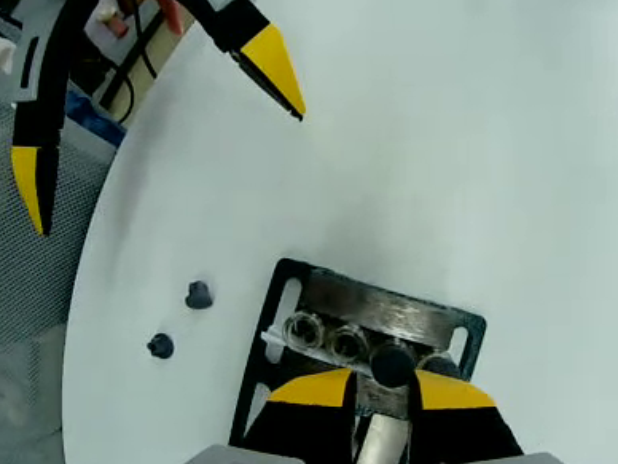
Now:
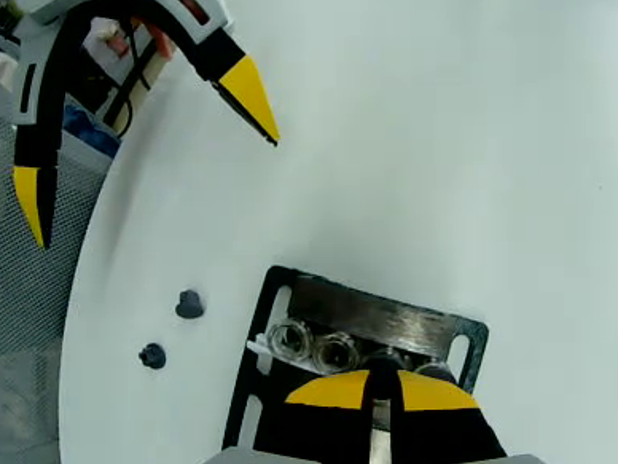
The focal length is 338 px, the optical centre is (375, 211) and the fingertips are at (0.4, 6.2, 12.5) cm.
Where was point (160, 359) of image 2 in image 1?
[168, 349]
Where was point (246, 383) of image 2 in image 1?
[254, 372]
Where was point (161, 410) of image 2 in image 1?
[167, 400]
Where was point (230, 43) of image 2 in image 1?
[253, 11]
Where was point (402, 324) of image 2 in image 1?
[409, 317]
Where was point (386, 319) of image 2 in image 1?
[394, 312]
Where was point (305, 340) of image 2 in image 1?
[318, 331]
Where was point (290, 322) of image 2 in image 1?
[301, 314]
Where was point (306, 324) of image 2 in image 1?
[318, 316]
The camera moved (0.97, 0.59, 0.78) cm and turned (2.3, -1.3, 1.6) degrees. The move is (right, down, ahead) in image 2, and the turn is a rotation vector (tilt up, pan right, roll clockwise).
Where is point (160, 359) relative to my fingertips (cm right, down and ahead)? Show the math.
In image 1: (168, 349)
Lens distortion: too large to triangulate
Depth by eye ~ 18.0 cm
Right of the camera ~ -14.7 cm
Down from the camera ~ 10.0 cm
Offset = (right, down, depth) - fingertips = (-14.7, 10.0, 18.0) - (0.4, 6.2, 12.5) = (-15.1, 3.8, 5.5) cm
Would the fingertips close on that exact spot? no
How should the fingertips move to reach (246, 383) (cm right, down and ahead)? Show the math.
In image 1: (254, 372)
Lens distortion: too large to triangulate
Depth by eye ~ 17.8 cm
Right of the camera ~ -8.0 cm
Down from the camera ~ 10.5 cm
Offset = (right, down, depth) - fingertips = (-8.0, 10.5, 17.8) - (0.4, 6.2, 12.5) = (-8.4, 4.3, 5.3) cm
Would the fingertips close on that exact spot? no
